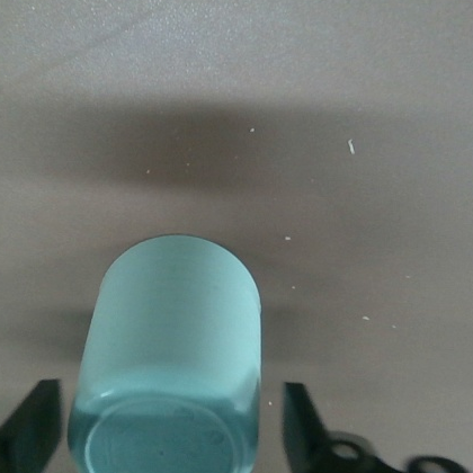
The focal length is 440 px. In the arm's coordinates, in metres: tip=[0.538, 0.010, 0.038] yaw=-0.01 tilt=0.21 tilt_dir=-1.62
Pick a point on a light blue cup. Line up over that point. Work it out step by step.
Light blue cup: pixel (164, 417)
Where the gripper would land: (175, 398)
Error right in the picture ≈ 0.000 m
Error up in the picture ≈ 0.027 m, after correcting for the viewing angle (in raw pixels, the point is below the landing spot)
Picture right, in the arm's axes = (cos(yaw), sin(yaw)) = (cos(-0.01), sin(-0.01)) = (1.000, -0.010)
Picture up, in the arm's axes = (-sin(yaw), cos(yaw)) = (0.010, 1.000)
Move = error right × picture right + error up × picture up = 0.000 × (1.000, -0.010) + 0.027 × (0.010, 1.000) = (0.000, 0.027) m
New position = tip + move = (0.538, 0.010) + (0.000, 0.027) = (0.538, 0.037) m
Length of the move = √(0.000² + 0.027²) = 0.027 m
Already lined up (within 0.02 m)? 0.027 ≥ 0.02, so no
